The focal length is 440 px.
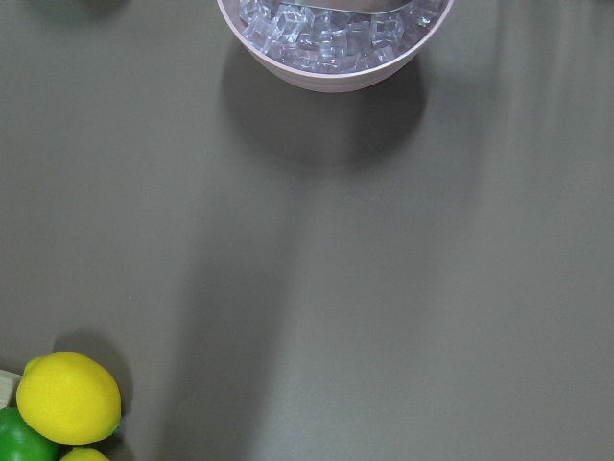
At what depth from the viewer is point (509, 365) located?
0.392 m

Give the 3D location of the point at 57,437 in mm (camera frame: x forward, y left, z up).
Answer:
(356, 203, -168)

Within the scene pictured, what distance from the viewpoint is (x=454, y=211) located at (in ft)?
1.356

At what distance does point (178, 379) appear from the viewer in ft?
1.335

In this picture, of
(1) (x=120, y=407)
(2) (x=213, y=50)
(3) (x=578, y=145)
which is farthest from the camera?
(2) (x=213, y=50)

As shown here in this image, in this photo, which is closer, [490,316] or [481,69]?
[490,316]

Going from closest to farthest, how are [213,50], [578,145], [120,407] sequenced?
[120,407] < [578,145] < [213,50]

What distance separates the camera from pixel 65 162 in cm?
44.3

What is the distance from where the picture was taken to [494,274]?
1.324ft

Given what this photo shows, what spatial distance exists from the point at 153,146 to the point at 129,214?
0.235 ft

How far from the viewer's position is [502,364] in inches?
15.45

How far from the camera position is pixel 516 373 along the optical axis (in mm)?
391

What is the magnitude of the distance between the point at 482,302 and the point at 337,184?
0.170 m

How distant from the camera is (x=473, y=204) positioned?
41.3cm

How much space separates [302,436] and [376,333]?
112 mm

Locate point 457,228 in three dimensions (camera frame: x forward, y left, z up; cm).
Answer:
(41.1, -13.8, 0.1)

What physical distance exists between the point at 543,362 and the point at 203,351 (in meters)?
0.304

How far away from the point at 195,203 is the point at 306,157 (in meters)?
0.116

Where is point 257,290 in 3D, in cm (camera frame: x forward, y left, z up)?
(41.4, 4.7, -5.7)

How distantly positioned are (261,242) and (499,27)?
314mm

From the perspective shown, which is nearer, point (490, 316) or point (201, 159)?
point (490, 316)

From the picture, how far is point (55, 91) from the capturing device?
0.454m

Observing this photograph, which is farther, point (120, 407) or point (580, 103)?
point (580, 103)
